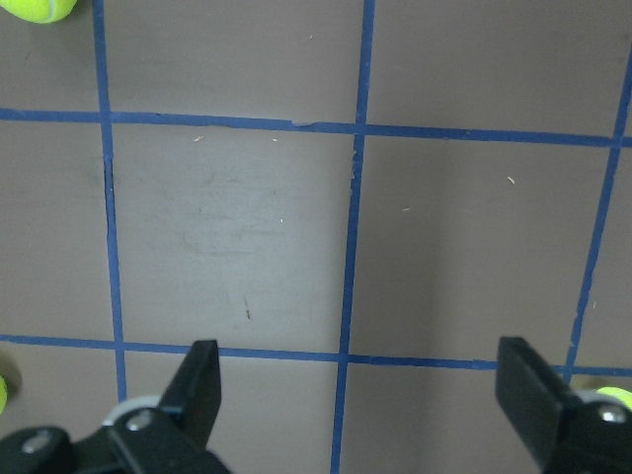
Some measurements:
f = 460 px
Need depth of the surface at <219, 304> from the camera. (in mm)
479 millimeters
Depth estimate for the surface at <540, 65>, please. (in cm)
41.4 centimeters
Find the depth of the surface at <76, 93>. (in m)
0.427 meters
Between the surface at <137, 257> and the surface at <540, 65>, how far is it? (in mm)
425 millimeters
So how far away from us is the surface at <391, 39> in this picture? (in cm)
41.1 centimeters
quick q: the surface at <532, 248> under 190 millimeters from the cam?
no
